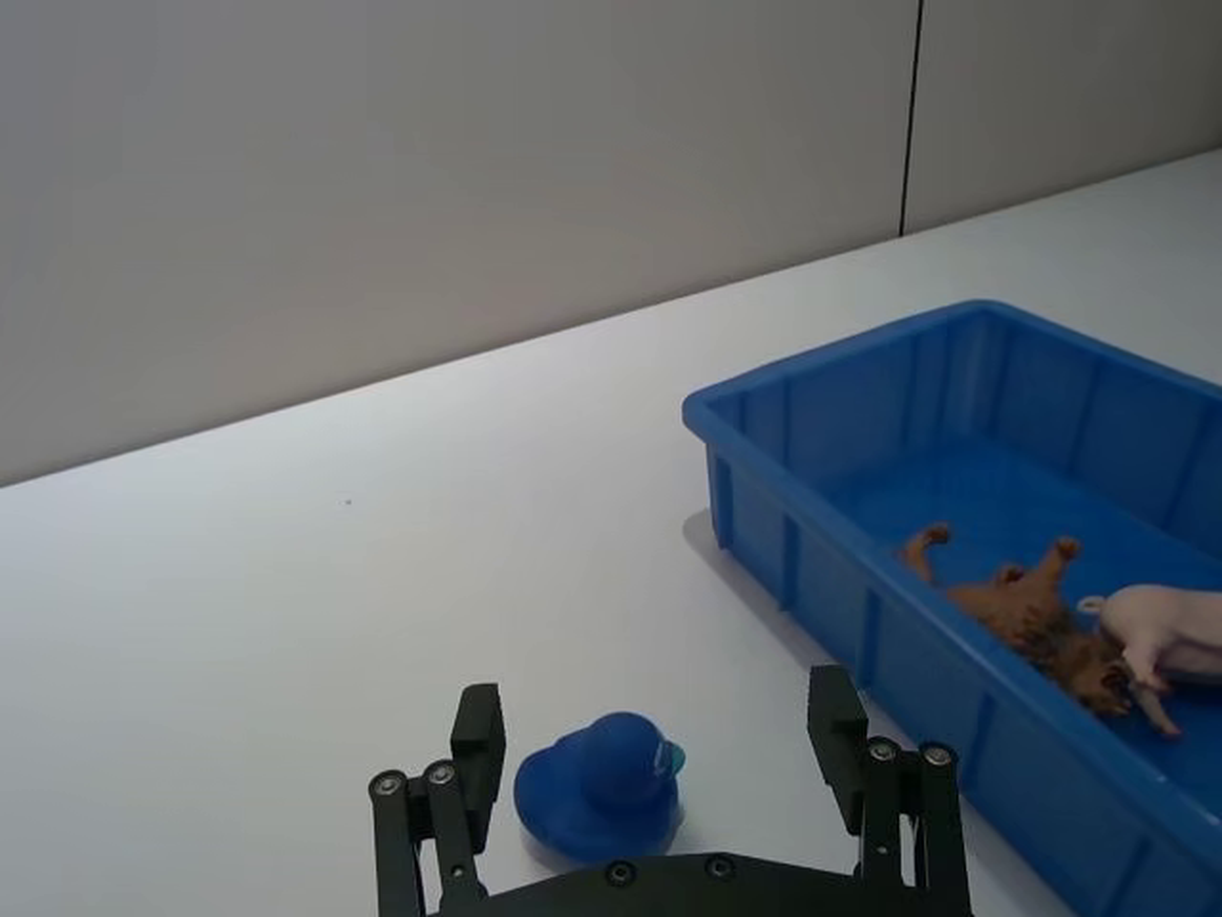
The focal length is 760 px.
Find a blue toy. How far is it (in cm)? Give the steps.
Location: (600, 784)
Endpoints: (514, 802), (678, 776)
Apparent size = sqrt((678 - 514)^2 + (802 - 776)^2) = 166 px
Real size: about 5.1 cm
Depth = focal length * real size / apparent size = 760 * 5.1 / 166 = 23.3 cm
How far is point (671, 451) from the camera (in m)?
0.417
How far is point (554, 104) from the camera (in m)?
0.503
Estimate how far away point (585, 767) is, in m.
0.224
